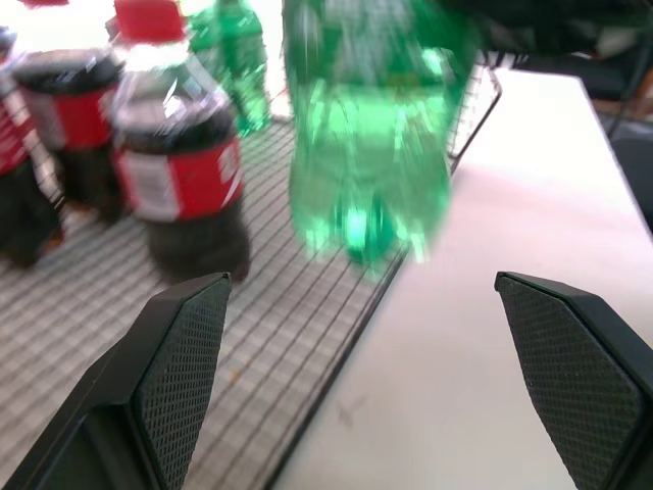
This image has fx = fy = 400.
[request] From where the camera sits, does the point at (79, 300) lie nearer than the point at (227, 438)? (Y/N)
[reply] N
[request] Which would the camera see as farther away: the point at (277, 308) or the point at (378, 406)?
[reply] the point at (277, 308)
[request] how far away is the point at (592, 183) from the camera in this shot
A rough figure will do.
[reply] roughly 37 cm
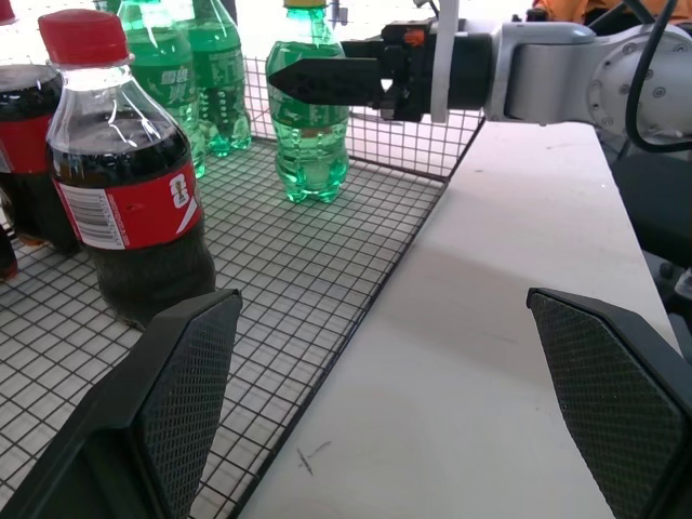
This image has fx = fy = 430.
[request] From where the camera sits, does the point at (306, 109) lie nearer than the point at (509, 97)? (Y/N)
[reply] N
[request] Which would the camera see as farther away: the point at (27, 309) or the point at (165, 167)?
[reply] the point at (27, 309)
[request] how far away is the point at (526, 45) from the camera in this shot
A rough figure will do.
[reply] roughly 24 cm
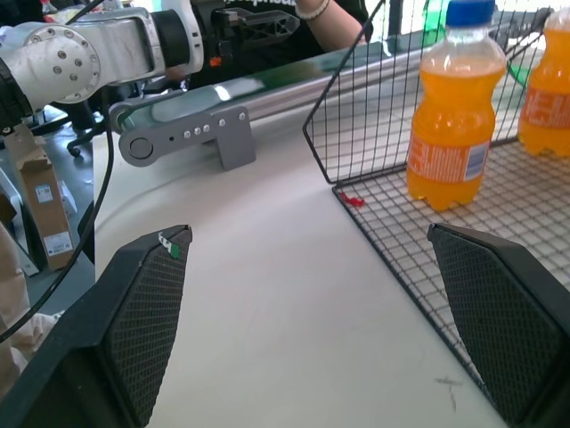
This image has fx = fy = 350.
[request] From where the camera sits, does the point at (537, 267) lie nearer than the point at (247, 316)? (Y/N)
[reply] Y
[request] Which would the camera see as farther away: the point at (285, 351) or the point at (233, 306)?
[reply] the point at (233, 306)
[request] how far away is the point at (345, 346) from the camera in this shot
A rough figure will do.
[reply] roughly 22 cm
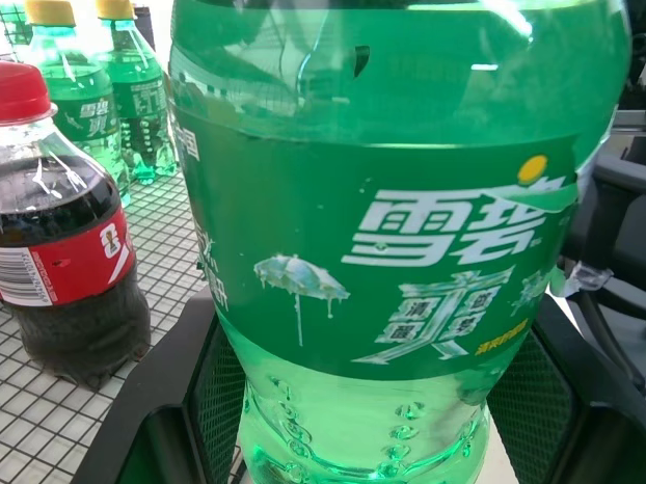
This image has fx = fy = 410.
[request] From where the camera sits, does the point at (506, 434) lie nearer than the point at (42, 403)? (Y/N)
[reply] Y
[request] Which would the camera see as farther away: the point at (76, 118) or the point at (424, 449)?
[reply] the point at (76, 118)
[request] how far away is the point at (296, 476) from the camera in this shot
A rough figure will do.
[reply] roughly 8 cm
